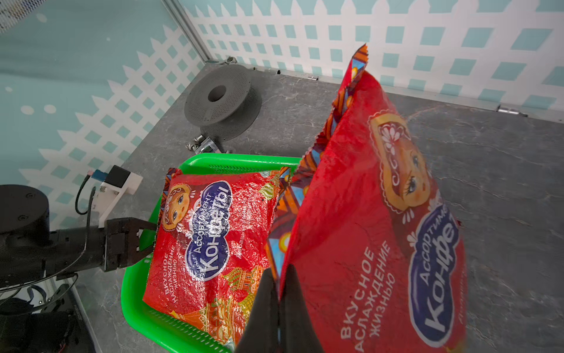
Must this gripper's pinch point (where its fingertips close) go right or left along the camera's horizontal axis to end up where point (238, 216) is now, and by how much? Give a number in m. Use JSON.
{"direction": "left", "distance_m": 0.054}

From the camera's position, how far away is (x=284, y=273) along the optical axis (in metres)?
0.075

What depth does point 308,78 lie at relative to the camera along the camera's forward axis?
538mm

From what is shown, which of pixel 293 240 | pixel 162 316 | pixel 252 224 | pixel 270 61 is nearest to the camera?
pixel 293 240

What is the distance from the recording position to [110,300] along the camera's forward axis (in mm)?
419

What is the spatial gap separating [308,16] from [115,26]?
1.807ft

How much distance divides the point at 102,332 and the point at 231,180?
0.413m

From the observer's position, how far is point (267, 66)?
648 mm

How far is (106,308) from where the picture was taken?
41.4cm

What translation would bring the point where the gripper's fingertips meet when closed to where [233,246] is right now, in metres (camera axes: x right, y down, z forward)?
(-0.057, 0.038, 0.156)

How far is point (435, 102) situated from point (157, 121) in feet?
2.740

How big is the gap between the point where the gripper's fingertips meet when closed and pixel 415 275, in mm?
103

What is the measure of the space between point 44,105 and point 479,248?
0.940 meters

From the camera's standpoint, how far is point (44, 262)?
24.8cm

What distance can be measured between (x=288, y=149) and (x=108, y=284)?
19.34 inches

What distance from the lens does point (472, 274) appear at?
10.28 inches

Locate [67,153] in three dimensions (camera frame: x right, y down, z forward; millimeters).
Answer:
(-605, -47, 566)

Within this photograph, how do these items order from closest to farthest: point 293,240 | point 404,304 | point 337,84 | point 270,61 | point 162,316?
point 293,240
point 404,304
point 162,316
point 337,84
point 270,61

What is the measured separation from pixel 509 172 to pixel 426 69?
8.70 inches

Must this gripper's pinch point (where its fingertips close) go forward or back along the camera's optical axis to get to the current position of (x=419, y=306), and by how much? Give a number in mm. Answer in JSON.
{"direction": "forward", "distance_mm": 36}

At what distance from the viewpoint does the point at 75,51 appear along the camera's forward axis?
51.6cm

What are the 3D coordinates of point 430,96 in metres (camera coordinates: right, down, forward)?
(0.321, -0.147, 0.414)

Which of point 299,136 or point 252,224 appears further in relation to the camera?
point 299,136

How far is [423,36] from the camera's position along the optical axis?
35.6cm

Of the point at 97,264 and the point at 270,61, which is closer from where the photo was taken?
the point at 97,264

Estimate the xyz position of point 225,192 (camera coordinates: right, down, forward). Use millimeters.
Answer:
(-75, 27, 284)
